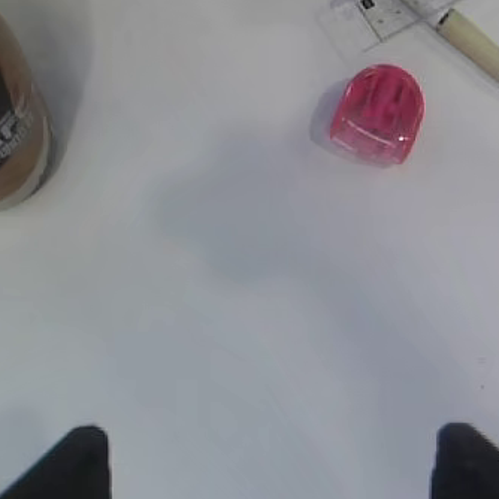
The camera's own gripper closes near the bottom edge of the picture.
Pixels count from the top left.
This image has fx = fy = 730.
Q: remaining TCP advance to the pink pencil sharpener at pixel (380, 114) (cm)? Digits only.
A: 22.4
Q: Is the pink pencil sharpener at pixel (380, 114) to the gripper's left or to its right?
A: right
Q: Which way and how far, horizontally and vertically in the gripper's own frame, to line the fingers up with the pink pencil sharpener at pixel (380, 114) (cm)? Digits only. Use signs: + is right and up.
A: [4.9, 2.7]
